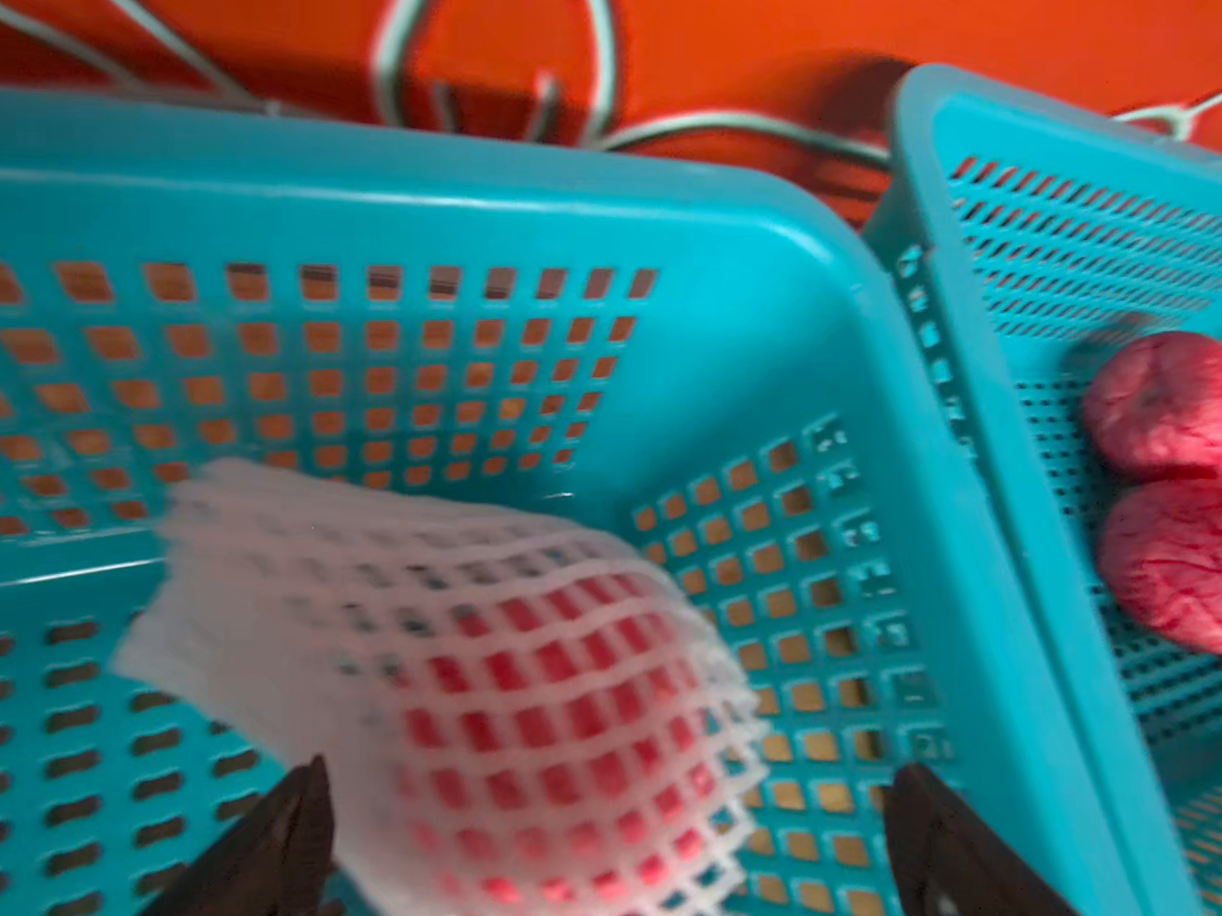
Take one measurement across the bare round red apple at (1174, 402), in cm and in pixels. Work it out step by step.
Physical size: about 6.7 cm
Endpoints: (1173, 332), (1177, 477)
Size in the image = sqrt((1177 - 1173)^2 + (477 - 332)^2) = 145 px
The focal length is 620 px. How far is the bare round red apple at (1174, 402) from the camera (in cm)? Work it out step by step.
Depth = focal length * physical size / size in the image = 620 * 6.7 / 145 = 28.6 cm
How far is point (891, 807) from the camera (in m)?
0.095
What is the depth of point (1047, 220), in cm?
24.3
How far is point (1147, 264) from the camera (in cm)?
28.9
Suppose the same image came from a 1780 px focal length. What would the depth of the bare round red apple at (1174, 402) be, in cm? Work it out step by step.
Depth = focal length * physical size / size in the image = 1780 * 6.7 / 145 = 82.2 cm
